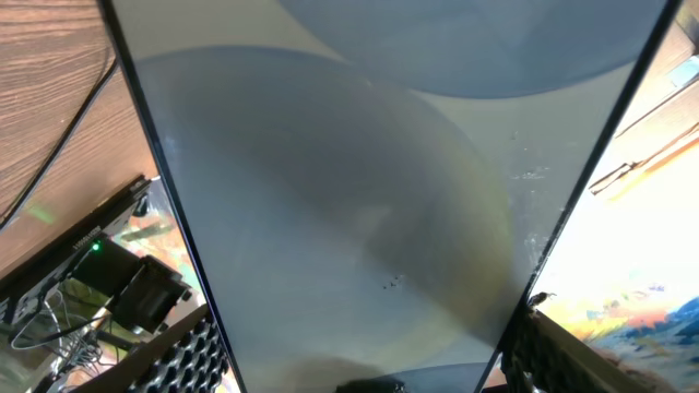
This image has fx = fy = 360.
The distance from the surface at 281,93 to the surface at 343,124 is 1.2 cm.
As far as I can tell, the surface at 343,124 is 6.5 cm from the camera.
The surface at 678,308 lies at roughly 109.5 cm from the camera.
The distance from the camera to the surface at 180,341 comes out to 7.3 cm.
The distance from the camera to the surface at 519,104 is 6.3 cm.
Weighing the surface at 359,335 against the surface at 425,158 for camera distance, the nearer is the surface at 425,158.
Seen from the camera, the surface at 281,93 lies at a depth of 6.2 cm.
